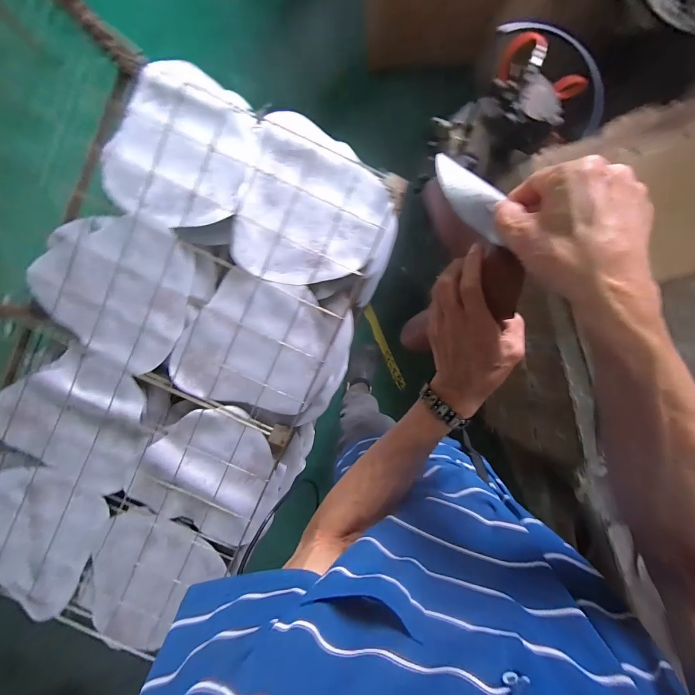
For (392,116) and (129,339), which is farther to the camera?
(392,116)

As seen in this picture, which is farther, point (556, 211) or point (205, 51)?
point (205, 51)

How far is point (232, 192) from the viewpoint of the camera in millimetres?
672

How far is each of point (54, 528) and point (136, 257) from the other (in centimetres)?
64.5

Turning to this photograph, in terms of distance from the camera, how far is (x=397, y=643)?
0.781 ft

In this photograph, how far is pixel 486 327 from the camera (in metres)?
0.328

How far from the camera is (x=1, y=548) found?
2.448 ft

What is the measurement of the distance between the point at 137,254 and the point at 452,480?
73.1 centimetres

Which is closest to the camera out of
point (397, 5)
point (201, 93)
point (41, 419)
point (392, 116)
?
point (201, 93)

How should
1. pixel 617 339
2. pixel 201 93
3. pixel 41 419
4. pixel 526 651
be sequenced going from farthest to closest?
pixel 41 419 > pixel 201 93 > pixel 526 651 > pixel 617 339

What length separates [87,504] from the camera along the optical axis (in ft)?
2.484

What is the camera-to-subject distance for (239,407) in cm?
74.2

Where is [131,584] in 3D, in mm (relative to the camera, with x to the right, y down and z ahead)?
(-491, 538, 746)

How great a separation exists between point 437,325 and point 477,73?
1329 mm

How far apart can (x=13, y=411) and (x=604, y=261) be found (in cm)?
103.7

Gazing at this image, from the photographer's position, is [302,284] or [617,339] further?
[302,284]

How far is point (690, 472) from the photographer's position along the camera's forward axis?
0.749 feet

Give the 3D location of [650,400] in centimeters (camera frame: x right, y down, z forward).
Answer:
(20.4, 3.6, 22.1)

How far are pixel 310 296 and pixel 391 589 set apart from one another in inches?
20.61

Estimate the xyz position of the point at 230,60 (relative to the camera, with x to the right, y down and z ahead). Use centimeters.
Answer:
(-48.3, -118.7, 135.8)

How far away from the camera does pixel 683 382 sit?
0.733 ft

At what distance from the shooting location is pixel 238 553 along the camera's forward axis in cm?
75.3

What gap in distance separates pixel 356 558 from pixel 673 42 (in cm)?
123.9
